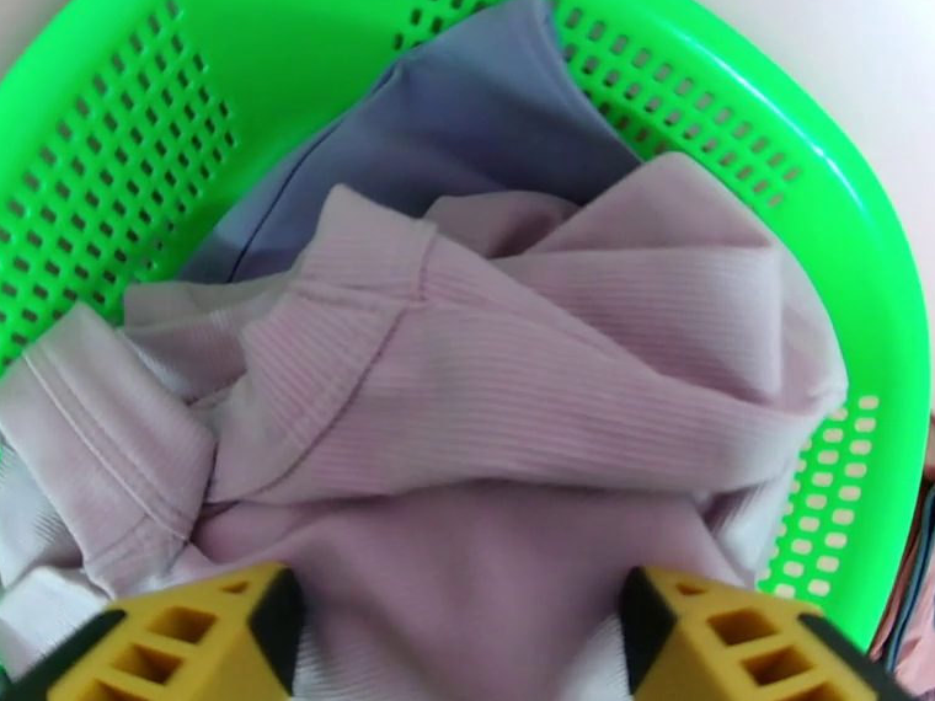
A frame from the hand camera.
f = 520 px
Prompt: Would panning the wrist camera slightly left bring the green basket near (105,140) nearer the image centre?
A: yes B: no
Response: A

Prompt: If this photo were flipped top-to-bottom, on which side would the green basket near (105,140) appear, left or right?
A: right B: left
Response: B

